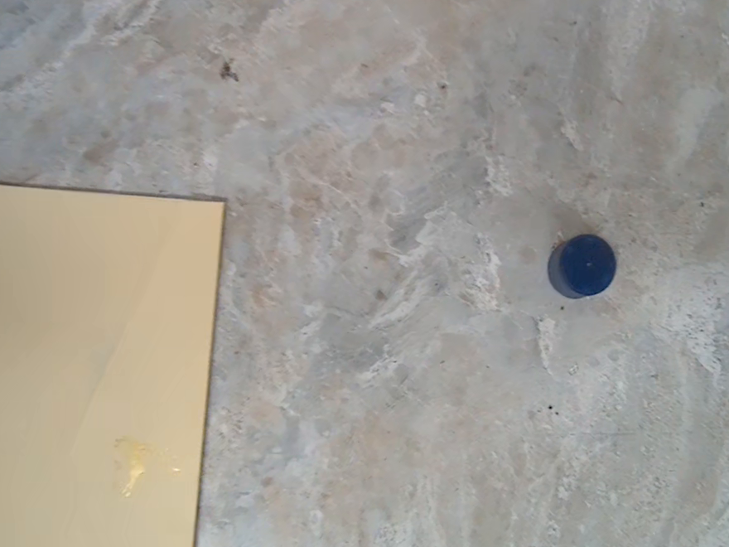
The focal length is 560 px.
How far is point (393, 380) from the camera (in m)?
0.26
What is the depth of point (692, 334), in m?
0.26
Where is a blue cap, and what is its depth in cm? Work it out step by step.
Location: (584, 258)
Endpoints: (548, 271), (614, 260)
Apparent size = √((614 - 548)² + (271 - 260)²) = 67 px
Actual size ≈ 2.8 cm
Depth = focal length × actual size / apparent size = 560 × 2.8 / 67 = 23.4 cm
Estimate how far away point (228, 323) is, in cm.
25.7
